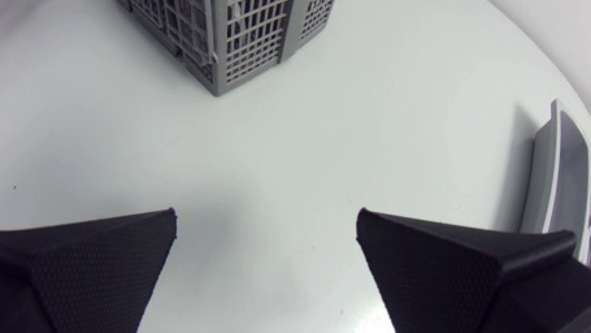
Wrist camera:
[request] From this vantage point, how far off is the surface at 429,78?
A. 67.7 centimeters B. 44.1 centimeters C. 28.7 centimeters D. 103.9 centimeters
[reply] C. 28.7 centimeters
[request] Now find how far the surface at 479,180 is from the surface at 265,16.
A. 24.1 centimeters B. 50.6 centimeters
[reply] A. 24.1 centimeters
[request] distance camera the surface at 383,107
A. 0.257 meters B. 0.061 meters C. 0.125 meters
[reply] A. 0.257 meters
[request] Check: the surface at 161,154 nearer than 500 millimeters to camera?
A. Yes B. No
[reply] A. Yes
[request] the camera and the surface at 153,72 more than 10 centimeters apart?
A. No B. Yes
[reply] B. Yes
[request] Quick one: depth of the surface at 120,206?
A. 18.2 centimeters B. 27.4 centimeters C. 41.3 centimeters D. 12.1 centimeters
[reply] A. 18.2 centimeters
